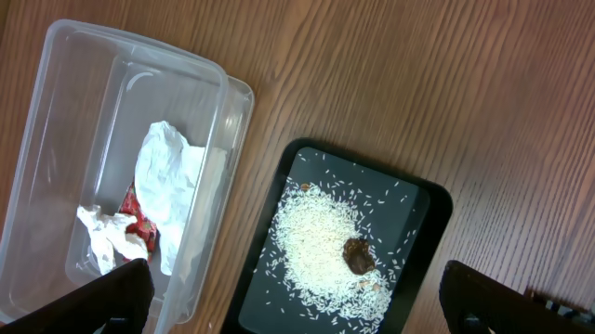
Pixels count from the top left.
<question>Check whether the black tray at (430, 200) sits less than 20 inches away from the jaw tips. Write 1 for yes and 0 for no.</question>
<answer>1</answer>
